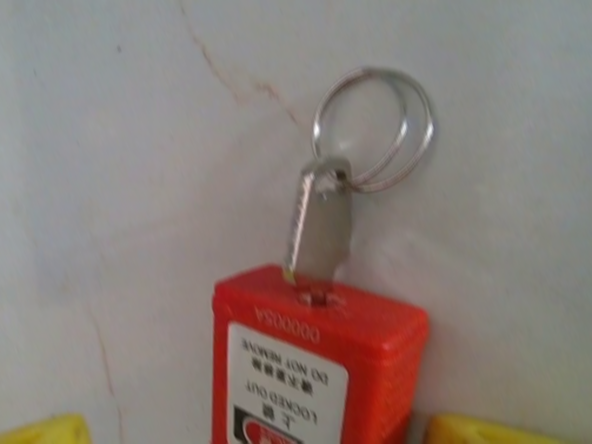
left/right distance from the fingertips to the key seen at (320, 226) Right 0.4 in.
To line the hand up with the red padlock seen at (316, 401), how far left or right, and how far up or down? Right 0.4 in and up 0.6 in.
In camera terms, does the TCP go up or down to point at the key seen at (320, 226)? Up.
